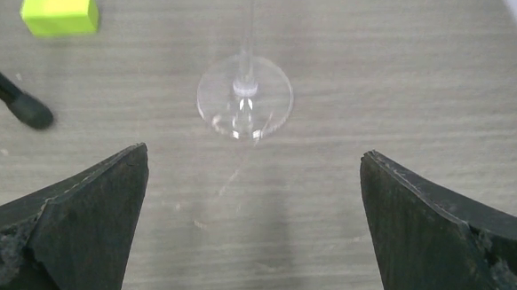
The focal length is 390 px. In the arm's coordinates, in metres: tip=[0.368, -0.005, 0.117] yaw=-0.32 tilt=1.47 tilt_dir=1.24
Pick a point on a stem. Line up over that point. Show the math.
Stem: pixel (243, 85)
Going straight down, the gripper lands at: (245, 236)
Offset right in the picture ≈ -0.004 m
Offset up in the picture ≈ 0.111 m
Picture right, in the arm's axes = (cos(yaw), sin(yaw)) = (cos(-0.32), sin(-0.32)) = (0.949, -0.315)
Picture up, in the arm's axes = (-sin(yaw), cos(yaw)) = (0.315, 0.949)
Move = offset right × picture right + offset up × picture up = -0.004 × (0.949, -0.315) + 0.111 × (0.315, 0.949) = (0.031, 0.107) m
Goal = tip + move = (0.368, -0.005) + (0.031, 0.107) = (0.399, 0.102) m
Distance to move = √(0.031² + 0.107²) = 0.111 m
Lined up to begin with (within 0.02 m)? 0.111 ≥ 0.02, so no
